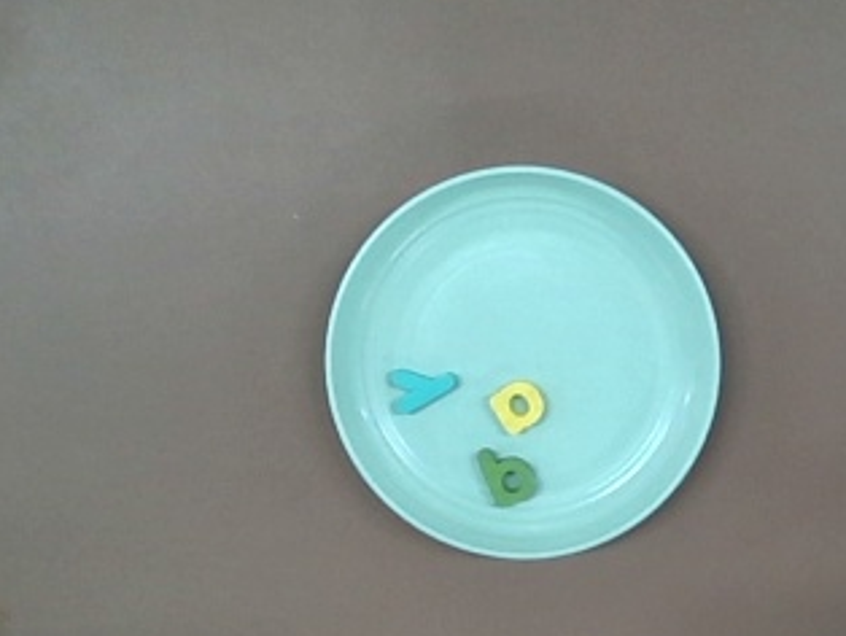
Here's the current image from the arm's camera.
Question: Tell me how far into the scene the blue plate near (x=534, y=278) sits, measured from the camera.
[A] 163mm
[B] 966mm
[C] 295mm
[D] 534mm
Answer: D

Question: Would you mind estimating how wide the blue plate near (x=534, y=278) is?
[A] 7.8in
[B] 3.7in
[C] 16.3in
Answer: A

